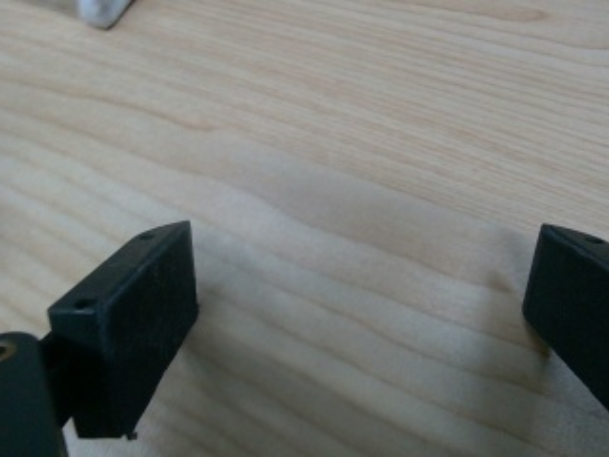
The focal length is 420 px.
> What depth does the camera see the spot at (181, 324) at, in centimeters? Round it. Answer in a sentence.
The spot at (181, 324) sits 9 centimeters from the camera.
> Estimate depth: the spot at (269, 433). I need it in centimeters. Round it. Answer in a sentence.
From the lens, the spot at (269, 433) is about 9 centimeters away.
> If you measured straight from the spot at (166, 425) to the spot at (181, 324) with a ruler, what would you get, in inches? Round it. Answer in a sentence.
The direct distance between the spot at (166, 425) and the spot at (181, 324) works out to 1 inch.
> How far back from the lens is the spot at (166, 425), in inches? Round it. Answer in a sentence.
From the viewpoint of this photo, the spot at (166, 425) is 4 inches away.
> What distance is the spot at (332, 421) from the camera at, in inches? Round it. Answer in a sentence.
The spot at (332, 421) lies at roughly 4 inches from the camera.
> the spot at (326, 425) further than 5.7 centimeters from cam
Yes
